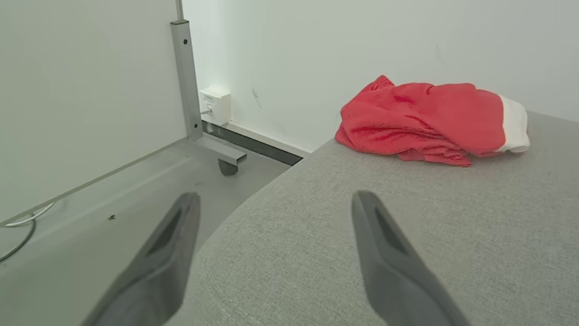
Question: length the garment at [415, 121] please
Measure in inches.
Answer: 7.5

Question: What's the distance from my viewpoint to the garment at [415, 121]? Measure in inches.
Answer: 14.9

